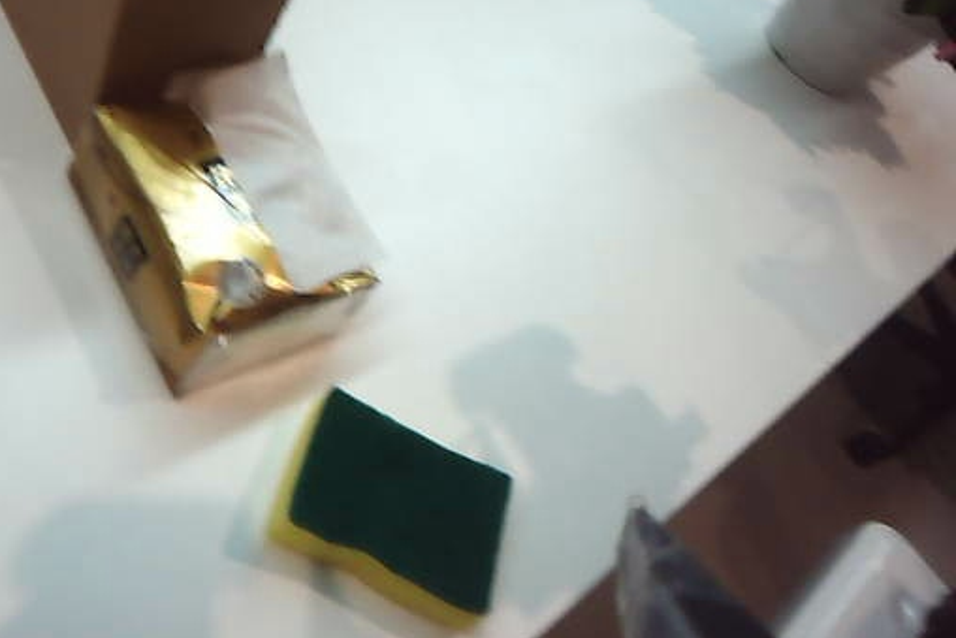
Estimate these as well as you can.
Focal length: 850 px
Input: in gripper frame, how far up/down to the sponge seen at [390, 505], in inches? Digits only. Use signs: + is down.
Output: 8.9
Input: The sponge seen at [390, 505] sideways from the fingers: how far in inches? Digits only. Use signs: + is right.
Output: 0.6
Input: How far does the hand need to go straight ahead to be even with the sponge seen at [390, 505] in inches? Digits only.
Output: 8.0
